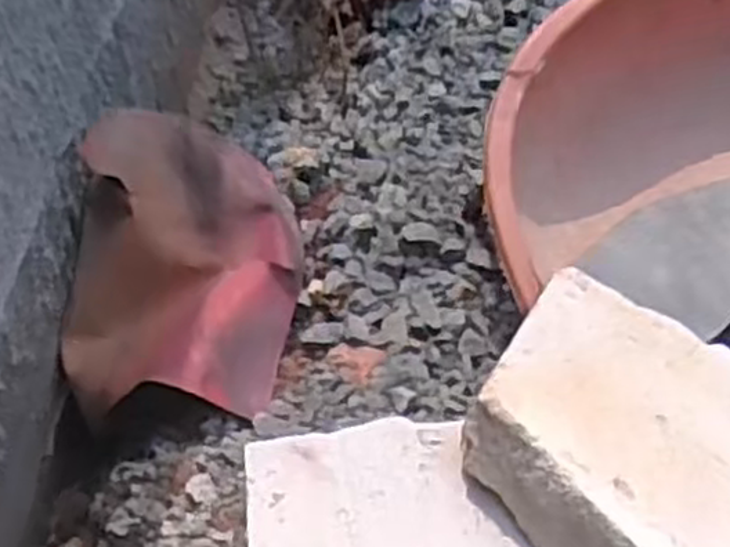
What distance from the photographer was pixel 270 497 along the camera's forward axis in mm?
683

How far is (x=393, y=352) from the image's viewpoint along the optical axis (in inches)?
34.60

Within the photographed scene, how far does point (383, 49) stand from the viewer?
118.6 cm

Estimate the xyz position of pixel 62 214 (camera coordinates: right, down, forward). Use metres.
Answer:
(-0.284, -0.055, 0.966)

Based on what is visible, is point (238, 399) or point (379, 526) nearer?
point (379, 526)

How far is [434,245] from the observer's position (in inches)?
37.70

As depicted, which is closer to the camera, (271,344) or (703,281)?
(703,281)

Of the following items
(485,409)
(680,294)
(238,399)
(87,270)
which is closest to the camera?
(485,409)

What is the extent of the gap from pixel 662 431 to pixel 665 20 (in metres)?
0.423

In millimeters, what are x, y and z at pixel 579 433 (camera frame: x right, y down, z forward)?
(133, 99, 642)

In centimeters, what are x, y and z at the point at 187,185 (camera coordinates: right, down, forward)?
(-16.5, -8.2, 95.6)

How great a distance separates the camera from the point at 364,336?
900 mm

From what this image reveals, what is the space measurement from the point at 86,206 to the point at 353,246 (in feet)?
0.875

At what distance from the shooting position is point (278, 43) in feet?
4.831

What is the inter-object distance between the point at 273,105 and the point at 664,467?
81.1cm

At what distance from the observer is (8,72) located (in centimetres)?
82.6

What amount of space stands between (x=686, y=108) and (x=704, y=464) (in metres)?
0.412

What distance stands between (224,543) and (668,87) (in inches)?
22.00

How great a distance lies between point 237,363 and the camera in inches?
35.03

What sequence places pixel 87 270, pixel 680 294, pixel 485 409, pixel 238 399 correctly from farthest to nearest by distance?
pixel 87 270 → pixel 238 399 → pixel 680 294 → pixel 485 409

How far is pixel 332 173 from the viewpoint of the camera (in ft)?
3.581

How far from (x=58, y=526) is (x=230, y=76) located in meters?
0.723

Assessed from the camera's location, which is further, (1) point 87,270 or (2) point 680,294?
(1) point 87,270
